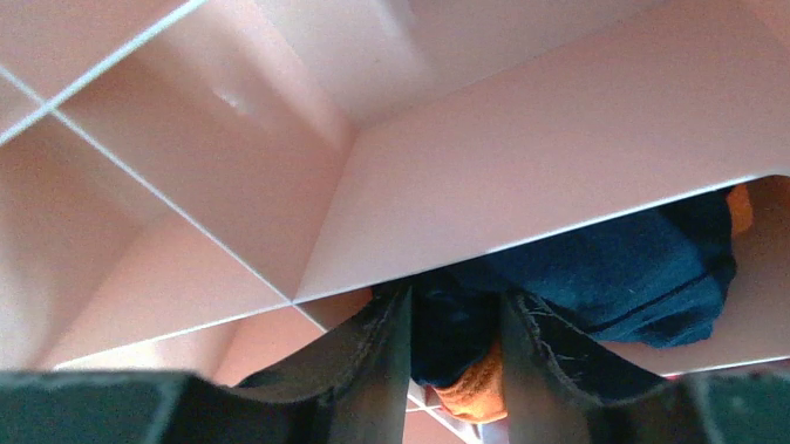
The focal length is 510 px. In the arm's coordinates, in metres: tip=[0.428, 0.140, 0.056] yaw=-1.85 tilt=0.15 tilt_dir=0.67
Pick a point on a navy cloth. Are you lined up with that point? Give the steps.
Navy cloth: at (632, 273)
Spot straight below the gripper: (453, 280)
Gap right in the image ~ 0.045 m
Gap up in the image ~ 0.024 m
Image right, in the arm's axes = (cos(yaw), sin(yaw)) = (cos(-1.85), sin(-1.85)) = (-0.276, -0.961)
Image up, in the arm's axes = (-sin(yaw), cos(yaw)) = (0.961, -0.276)
Move = gap right * image right + gap up * image up = 0.045 * (-0.276, -0.961) + 0.024 * (0.961, -0.276) = (0.011, -0.050) m
New position = tip + move = (0.428, 0.140) + (0.011, -0.050) = (0.439, 0.090) m
Distance to move = sqrt(0.011**2 + (-0.050)**2) = 0.051 m
Lined up (within 0.02 m)? 0.051 >= 0.02, so no
